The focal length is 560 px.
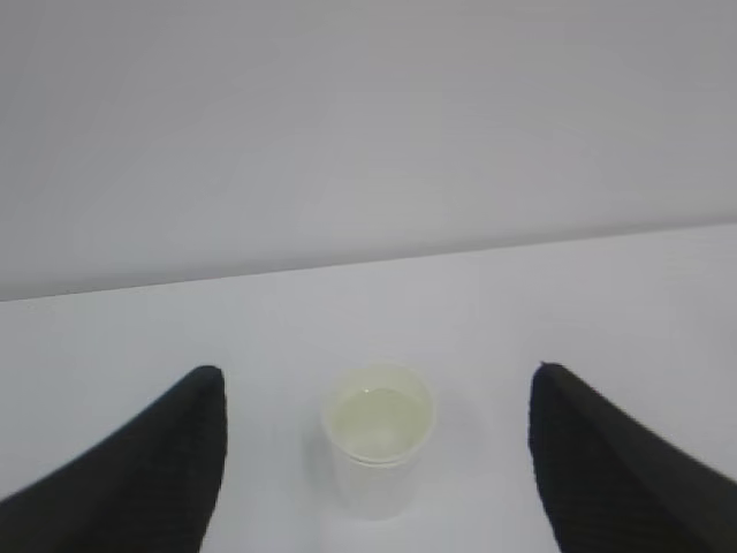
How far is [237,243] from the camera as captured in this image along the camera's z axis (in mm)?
597

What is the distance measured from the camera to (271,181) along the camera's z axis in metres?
0.552

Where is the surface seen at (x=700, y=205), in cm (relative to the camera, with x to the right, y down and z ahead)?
(39.3, -6.2, 67.7)

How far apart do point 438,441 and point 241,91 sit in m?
0.329

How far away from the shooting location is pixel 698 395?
46.7cm

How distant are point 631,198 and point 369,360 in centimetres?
37.1

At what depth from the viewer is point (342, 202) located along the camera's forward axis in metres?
0.583

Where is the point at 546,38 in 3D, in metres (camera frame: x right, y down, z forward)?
(0.155, -0.191, 0.498)

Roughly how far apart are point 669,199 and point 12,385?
2.275ft

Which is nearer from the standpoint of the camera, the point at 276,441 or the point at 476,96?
the point at 276,441

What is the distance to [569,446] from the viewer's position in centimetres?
10.0

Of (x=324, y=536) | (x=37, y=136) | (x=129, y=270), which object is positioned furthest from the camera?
(x=129, y=270)

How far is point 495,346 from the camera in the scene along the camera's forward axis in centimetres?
51.2

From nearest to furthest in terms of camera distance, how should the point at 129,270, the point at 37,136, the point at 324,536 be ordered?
the point at 324,536 < the point at 37,136 < the point at 129,270

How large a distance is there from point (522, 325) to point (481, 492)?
0.589 feet

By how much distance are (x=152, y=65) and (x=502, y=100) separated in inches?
12.12

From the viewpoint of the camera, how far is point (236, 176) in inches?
21.32

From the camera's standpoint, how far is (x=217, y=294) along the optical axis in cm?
56.7

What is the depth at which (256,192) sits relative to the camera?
1.831 ft

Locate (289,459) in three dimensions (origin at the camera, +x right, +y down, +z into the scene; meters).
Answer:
(-0.059, 0.149, 0.421)

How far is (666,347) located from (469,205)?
0.232 metres

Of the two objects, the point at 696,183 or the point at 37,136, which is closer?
the point at 37,136
